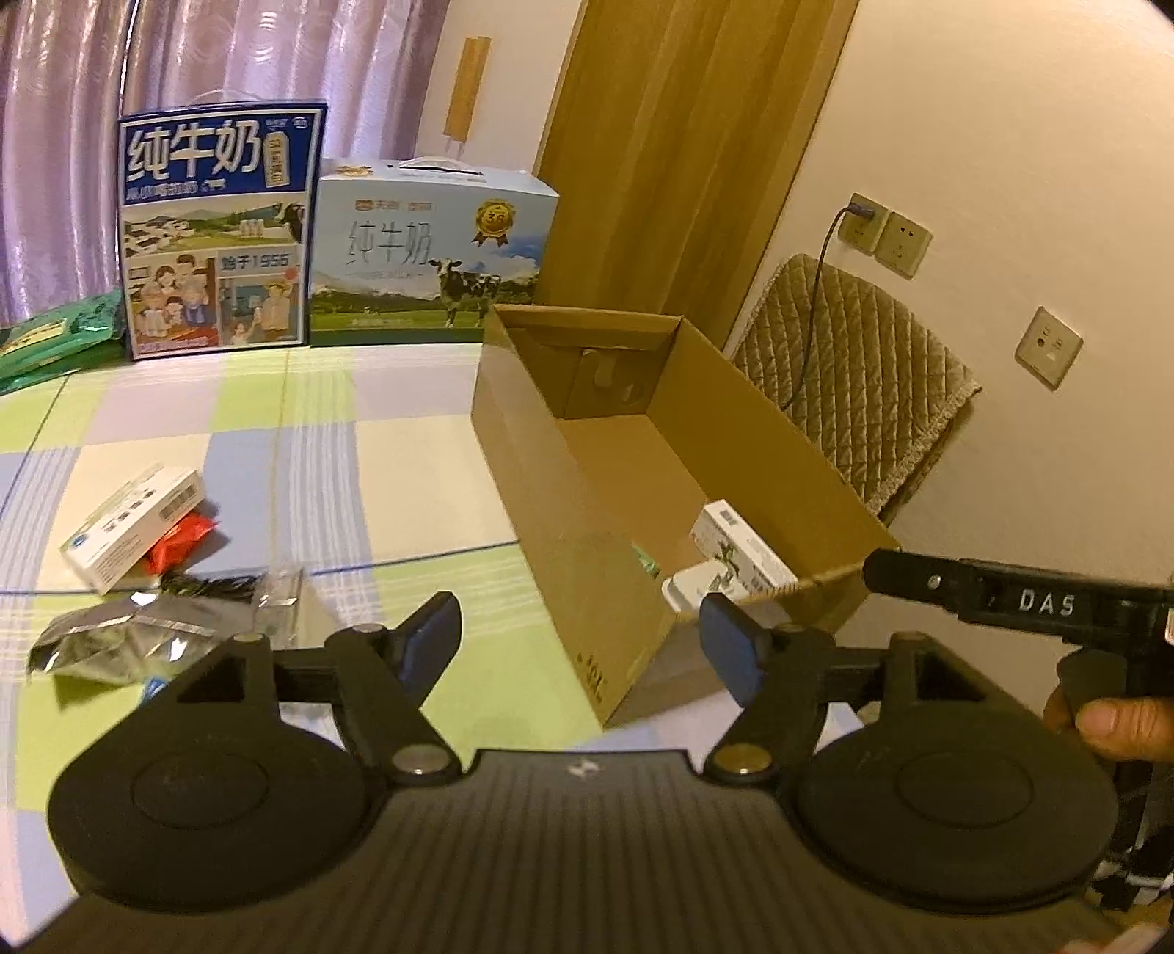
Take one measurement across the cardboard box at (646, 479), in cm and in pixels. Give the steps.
True size ≈ 24.3 cm
Edges: (520, 541), (783, 414)
Size in pixels = √((783 - 520)² + (541 - 414)²) = 292 px
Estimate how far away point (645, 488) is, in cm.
53.7
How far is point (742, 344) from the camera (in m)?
0.96
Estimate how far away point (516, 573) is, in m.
0.42
